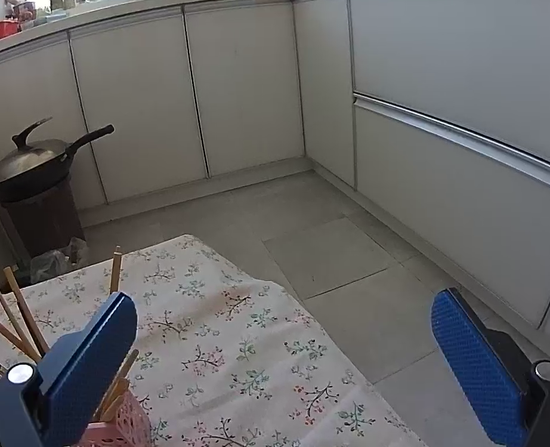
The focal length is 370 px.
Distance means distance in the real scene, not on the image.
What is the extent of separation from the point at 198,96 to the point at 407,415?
113.9 centimetres

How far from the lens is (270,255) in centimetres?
106.9

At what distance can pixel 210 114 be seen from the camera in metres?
1.261

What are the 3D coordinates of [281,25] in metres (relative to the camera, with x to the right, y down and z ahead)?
(0.019, -0.707, 1.188)

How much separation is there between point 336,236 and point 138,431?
88.1 cm

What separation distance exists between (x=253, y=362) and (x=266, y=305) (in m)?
0.106

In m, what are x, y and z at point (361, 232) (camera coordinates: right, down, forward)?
(0.266, 0.029, 1.119)

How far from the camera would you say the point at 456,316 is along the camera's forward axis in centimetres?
9.6

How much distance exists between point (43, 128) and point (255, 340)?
1.073 meters

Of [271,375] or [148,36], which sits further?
[148,36]

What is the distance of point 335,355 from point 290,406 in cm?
9.1

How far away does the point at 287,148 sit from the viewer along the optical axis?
1439 millimetres

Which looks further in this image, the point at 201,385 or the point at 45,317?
the point at 45,317

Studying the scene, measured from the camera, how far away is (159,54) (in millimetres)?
1095

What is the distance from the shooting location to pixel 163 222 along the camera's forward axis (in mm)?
1299

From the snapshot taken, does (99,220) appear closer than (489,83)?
No

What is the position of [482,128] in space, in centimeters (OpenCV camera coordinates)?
(39.3, -17.4, 60.1)

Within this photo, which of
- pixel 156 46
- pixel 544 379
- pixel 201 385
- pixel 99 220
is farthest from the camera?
pixel 99 220

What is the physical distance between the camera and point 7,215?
95.9 centimetres

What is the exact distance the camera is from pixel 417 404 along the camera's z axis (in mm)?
596

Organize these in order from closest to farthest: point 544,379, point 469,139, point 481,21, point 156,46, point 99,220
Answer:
1. point 544,379
2. point 481,21
3. point 469,139
4. point 156,46
5. point 99,220

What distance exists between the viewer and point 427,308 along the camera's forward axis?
0.803m

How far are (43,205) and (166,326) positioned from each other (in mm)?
709
